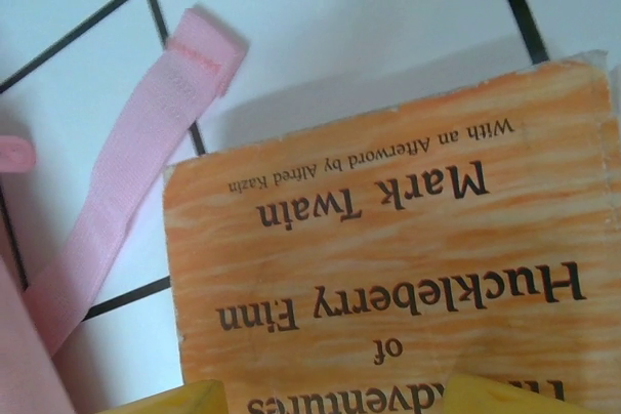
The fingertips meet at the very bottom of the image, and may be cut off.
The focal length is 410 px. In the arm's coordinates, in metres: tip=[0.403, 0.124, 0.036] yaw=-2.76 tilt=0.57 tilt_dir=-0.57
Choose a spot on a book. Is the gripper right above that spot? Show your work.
Book: pixel (363, 258)
Spot straight below the gripper: (340, 395)
Error right in the picture ≈ 0.006 m
Error up in the picture ≈ 0.032 m
Picture right, in the arm's axes = (cos(yaw), sin(yaw)) = (cos(-2.76), sin(-2.76)) = (-0.928, -0.372)
Picture up, in the arm's axes = (-sin(yaw), cos(yaw)) = (0.372, -0.928)
Move = error right · picture right + error up · picture up = 0.006 · (-0.928, -0.372) + 0.032 · (0.372, -0.928) = (0.006, -0.032) m
Target = tip + move = (0.403, 0.124) + (0.006, -0.032) = (0.409, 0.092) m
Length of the move = √(0.006² + (-0.032)²) = 0.033 m
Lined up (within 0.02 m)? 0.033 ≥ 0.02, so no
